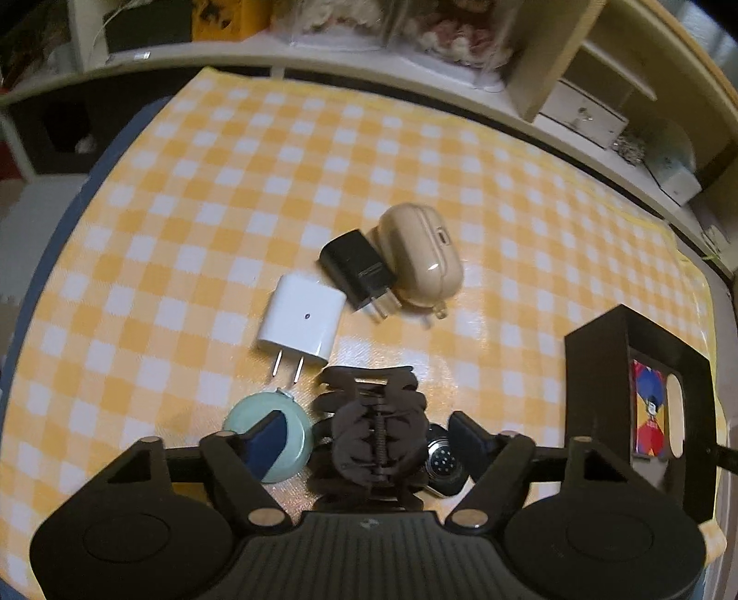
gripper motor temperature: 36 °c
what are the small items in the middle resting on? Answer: they're on a table covered with a cloth.
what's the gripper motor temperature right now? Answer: 36 °c
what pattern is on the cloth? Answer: yellow and white checks
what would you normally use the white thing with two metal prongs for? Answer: it plugs into a wall outlet to charge devices.
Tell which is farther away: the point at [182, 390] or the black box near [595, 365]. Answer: The black box near [595, 365]
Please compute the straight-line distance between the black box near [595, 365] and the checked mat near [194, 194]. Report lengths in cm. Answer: 33.1 centimetres
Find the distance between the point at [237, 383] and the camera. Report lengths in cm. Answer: 19.2 centimetres
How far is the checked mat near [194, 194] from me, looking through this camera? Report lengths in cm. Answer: 21.9 centimetres
